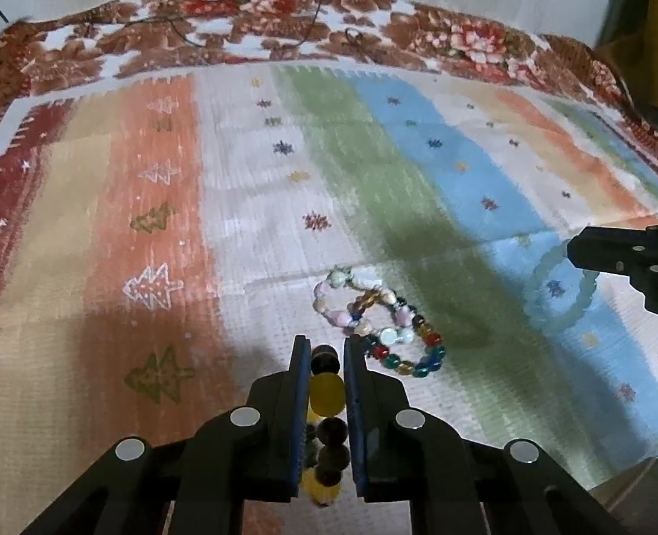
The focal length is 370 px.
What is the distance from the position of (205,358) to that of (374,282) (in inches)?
5.04

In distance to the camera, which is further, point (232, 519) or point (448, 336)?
point (448, 336)

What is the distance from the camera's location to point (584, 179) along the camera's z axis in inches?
18.01

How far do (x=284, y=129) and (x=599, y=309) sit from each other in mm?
384

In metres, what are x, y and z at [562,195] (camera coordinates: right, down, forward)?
(0.301, -0.090, 0.403)

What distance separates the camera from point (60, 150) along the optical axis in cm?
32.4

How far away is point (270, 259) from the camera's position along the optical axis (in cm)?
27.0

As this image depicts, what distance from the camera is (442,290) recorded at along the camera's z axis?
0.901 feet

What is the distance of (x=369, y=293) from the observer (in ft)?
0.855

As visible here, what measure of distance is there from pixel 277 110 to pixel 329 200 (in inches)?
7.15

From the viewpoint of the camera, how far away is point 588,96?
0.846m

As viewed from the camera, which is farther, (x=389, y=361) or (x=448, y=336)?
(x=448, y=336)

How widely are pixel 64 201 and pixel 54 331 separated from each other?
0.144m

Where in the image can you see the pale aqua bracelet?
(559, 297)

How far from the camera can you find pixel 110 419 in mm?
170

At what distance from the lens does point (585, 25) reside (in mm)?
941

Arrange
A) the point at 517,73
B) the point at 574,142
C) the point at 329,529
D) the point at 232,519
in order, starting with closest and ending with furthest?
the point at 232,519
the point at 329,529
the point at 574,142
the point at 517,73

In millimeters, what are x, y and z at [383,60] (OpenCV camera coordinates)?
(107, -402, 636)
